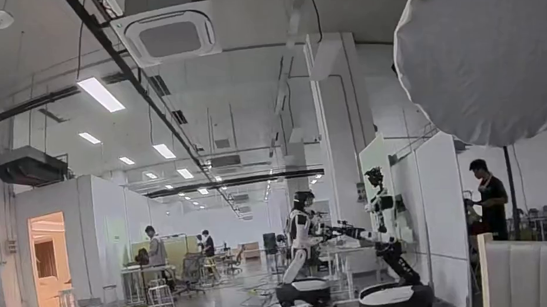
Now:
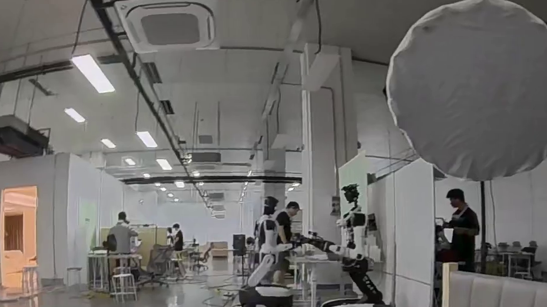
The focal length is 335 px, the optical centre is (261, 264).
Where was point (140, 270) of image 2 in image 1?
[175, 280]
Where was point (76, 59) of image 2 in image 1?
[82, 82]
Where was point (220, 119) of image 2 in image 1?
[234, 121]
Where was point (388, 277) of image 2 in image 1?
[423, 257]
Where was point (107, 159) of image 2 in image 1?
[128, 176]
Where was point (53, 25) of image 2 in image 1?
[53, 53]
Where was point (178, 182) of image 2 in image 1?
[201, 189]
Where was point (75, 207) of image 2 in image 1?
[102, 227]
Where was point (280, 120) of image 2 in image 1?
[293, 114]
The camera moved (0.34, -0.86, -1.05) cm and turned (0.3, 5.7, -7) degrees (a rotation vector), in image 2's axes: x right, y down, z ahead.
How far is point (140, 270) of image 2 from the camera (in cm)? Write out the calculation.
Same point in image 1: (175, 280)
Lens distortion: small
Without the rotation = (175, 280) rotated by (-0.3, -5.7, 7) degrees = (137, 269)
Parallax in x = 137 − 140 = -3 px, too small to triangulate
Estimated depth ≈ 615.8 cm
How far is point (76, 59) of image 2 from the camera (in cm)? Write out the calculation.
Same point in image 1: (82, 82)
Lens distortion: too large to triangulate
Estimated depth ≈ 339.7 cm
